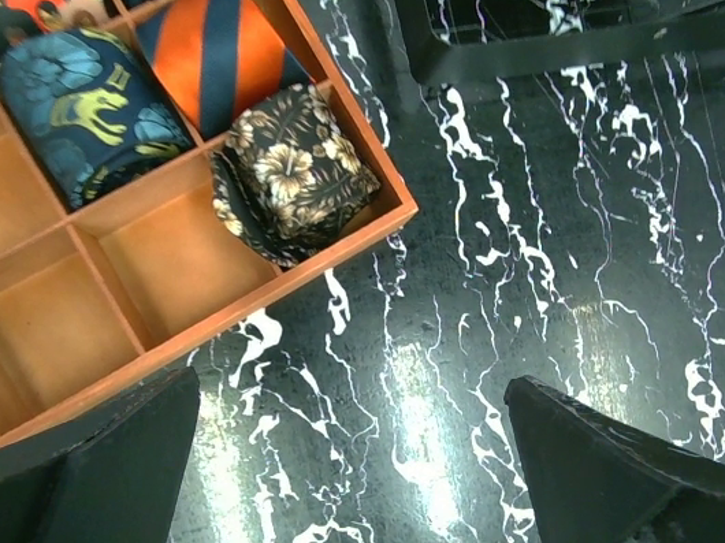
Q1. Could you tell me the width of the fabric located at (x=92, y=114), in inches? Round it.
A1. Approximately 3 inches

